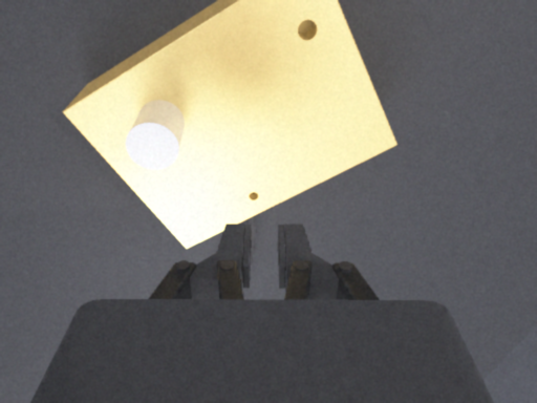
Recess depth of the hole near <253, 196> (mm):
7
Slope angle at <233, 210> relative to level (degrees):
0
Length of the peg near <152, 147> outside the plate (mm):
29
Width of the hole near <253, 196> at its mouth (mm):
6
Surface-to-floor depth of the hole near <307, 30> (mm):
15
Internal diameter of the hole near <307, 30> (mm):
9
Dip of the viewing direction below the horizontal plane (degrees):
56
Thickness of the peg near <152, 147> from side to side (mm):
24
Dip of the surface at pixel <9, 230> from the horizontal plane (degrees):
0
